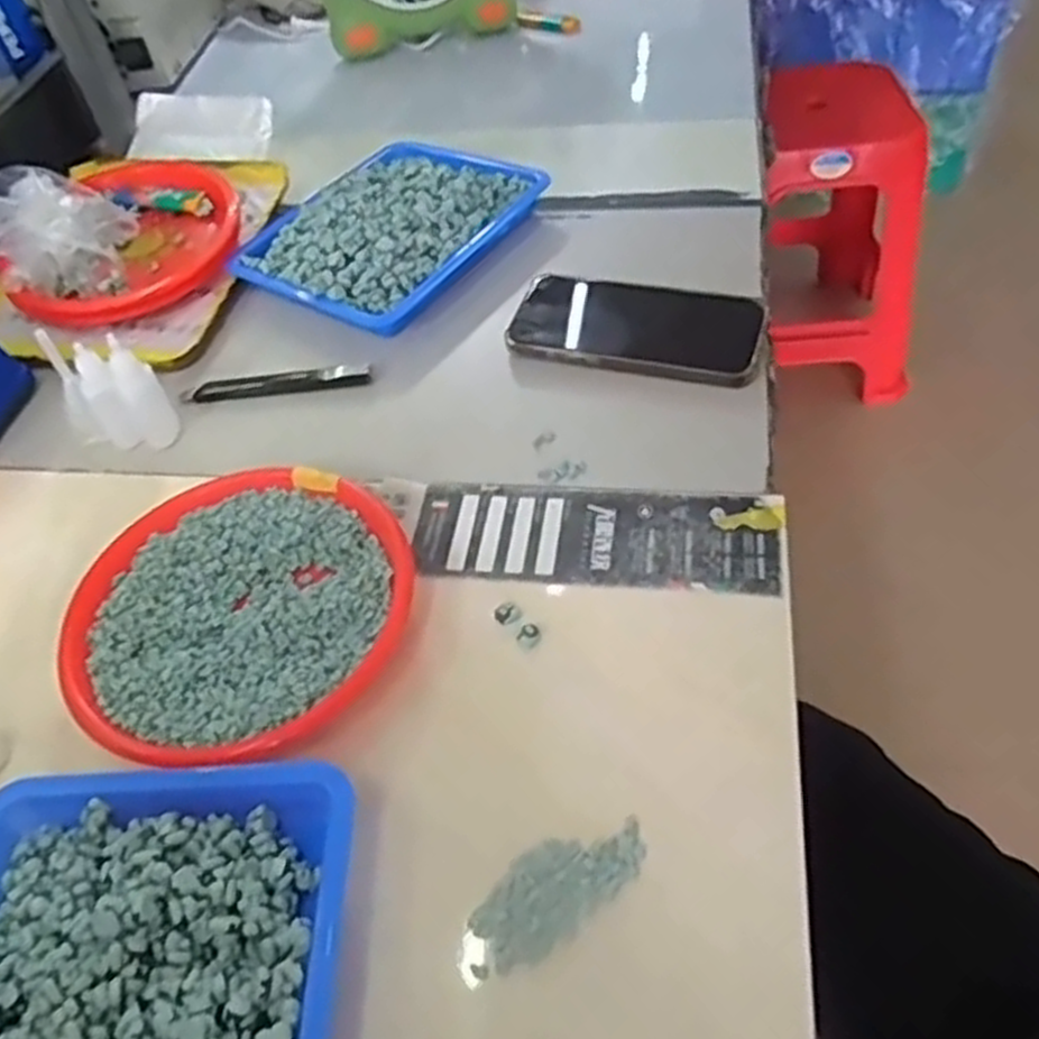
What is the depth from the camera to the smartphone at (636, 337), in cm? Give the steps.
Edge pixels: (516, 311), (762, 346)
True size across the line of sight ≈ 16.6 cm
Size in the image = √((762 - 516)² + (346 - 311)²) = 248 px
Focal length ≈ 880 px
Depth = focal length × true size / size in the image = 880 × 16.6 / 248 = 58.9 cm
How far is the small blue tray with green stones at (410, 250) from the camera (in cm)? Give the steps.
Edge pixels: (230, 270), (549, 179)
True size across the line of sight ≈ 25.7 cm
Size in the image = √((549 - 230)² + (270 - 179)²) = 332 px
Depth = focal length × true size / size in the image = 880 × 25.7 / 332 = 68.1 cm
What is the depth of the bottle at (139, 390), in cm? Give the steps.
Edge pixels: (109, 333), (169, 446)
True size across the line of sight ≈ 8.1 cm
Size in the image = √((169 - 109)² + (446 - 333)²) = 128 px
Depth = focal length × true size / size in the image = 880 × 8.1 / 128 = 55.7 cm
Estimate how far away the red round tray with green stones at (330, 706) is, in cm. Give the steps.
Edge pixels: (63, 615), (410, 615)
True size across the line of sight ≈ 18.6 cm
Size in the image = 410 - 63 = 347 px
Depth = focal length × true size / size in the image = 880 × 18.6 / 347 = 47.2 cm
